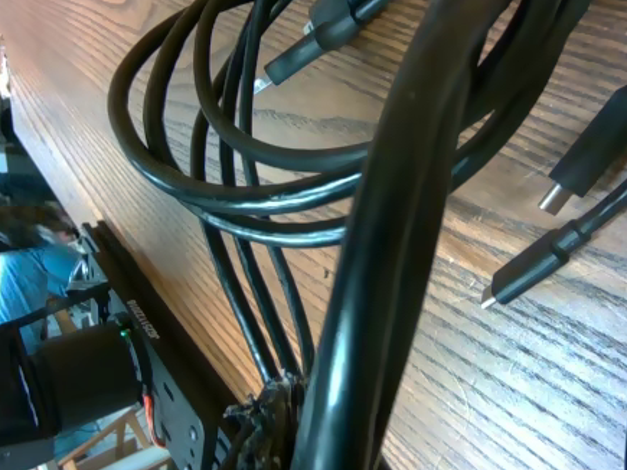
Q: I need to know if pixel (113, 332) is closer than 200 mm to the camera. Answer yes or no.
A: no
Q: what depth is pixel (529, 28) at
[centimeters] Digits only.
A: 7.0
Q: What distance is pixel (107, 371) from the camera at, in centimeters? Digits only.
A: 30.2
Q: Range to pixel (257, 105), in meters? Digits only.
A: 0.221
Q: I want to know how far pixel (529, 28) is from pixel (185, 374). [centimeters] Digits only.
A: 28.3
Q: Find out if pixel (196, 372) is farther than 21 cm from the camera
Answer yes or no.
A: yes
